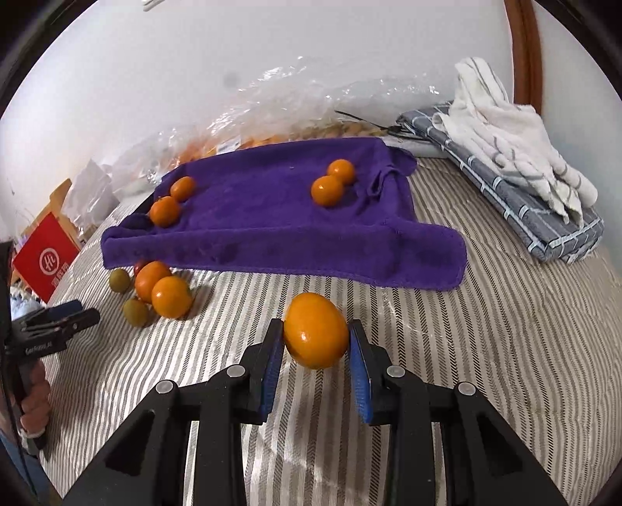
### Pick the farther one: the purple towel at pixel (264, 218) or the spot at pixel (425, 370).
The purple towel at pixel (264, 218).

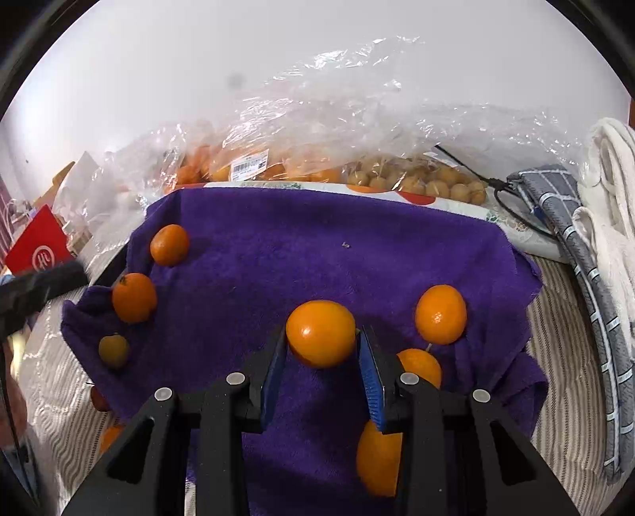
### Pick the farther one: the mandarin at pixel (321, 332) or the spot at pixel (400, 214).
The spot at pixel (400, 214).

